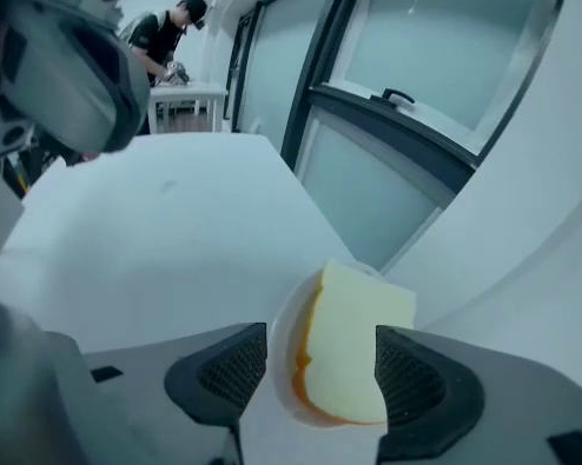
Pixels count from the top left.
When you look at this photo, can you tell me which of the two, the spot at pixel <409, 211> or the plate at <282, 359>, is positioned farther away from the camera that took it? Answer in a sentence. The spot at pixel <409, 211> sits farther back.
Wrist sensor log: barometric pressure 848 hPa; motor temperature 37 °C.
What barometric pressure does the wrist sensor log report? The reported barometric pressure is 848 hPa.
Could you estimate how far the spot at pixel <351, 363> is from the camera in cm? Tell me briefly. Around 12.7 centimetres.
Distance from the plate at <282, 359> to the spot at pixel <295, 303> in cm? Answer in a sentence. They're about 5.6 centimetres apart.
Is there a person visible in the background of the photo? Yes, there is.
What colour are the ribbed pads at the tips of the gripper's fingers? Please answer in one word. Black
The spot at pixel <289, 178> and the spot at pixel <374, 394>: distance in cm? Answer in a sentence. My estimate is 35.5 centimetres.
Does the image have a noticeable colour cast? Yes, the image has a cool, bluish-green cast.
